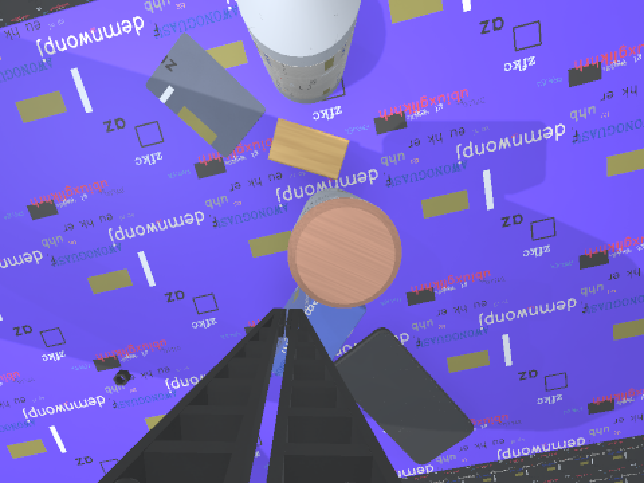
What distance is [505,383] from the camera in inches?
11.96

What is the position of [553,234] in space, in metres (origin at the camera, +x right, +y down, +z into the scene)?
(0.205, -0.007, 0.273)

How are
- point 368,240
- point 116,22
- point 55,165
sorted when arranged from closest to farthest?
point 368,240 < point 116,22 < point 55,165

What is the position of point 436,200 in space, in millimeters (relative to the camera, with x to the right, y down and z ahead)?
(100, -36, 265)

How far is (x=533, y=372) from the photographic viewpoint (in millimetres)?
302

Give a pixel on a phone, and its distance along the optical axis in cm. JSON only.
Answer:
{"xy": [403, 396], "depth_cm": 29.6}

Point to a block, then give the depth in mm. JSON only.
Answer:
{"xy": [307, 149], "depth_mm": 212}

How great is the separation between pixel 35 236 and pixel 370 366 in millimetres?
332

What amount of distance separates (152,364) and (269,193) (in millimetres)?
207

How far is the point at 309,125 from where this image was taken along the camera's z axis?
0.824 feet

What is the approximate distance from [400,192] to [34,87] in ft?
1.040

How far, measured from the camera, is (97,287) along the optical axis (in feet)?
0.911

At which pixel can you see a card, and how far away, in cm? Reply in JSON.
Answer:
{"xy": [205, 95], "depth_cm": 24.4}

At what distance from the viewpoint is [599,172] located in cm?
26.3

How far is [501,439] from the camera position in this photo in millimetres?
318

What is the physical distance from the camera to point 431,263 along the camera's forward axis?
0.910ft

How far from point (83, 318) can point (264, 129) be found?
0.250 metres

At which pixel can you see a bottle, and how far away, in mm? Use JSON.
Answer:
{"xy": [302, 43], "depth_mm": 145}

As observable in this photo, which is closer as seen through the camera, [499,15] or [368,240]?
[368,240]

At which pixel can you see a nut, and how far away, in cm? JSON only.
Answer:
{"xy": [120, 379], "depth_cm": 29.6}

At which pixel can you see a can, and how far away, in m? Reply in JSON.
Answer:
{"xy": [344, 250], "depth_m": 0.136}

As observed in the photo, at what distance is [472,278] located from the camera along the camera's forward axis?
0.921 feet

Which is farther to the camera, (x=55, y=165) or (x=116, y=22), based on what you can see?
(x=55, y=165)
